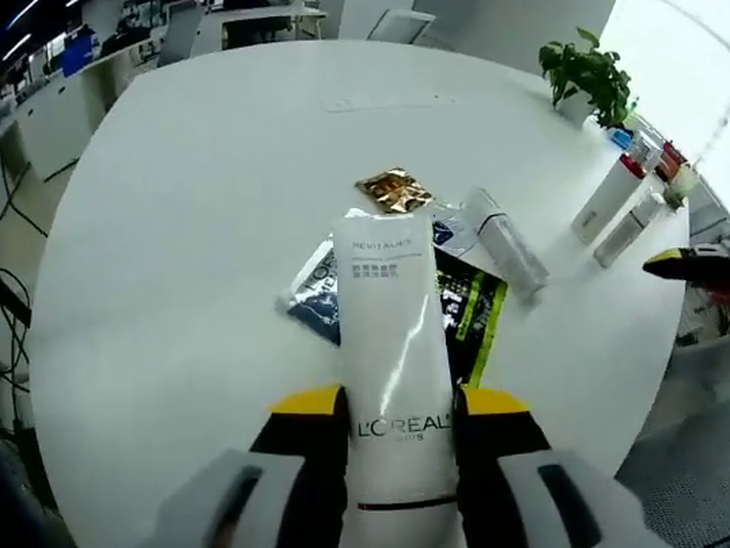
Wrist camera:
**Question:** Would you say point (x=556, y=78) sits under 40 cm away from the camera? Return a boolean.
**Answer:** False

**Question:** How far off is point (x=579, y=188) from whoever took this picture?
**Answer:** Close to 39.2 cm.

**Question:** From this vantage point, how far off is point (x=578, y=188)?
**Answer:** Looks like 38.8 cm.

**Question:** How far off is point (x=499, y=384) from whoever took this picture?
**Answer:** It's roughly 18.9 cm from the lens.

**Question:** From where this photo was taken, how far away is point (x=318, y=405)?
**Answer:** Depth: 9.6 cm.

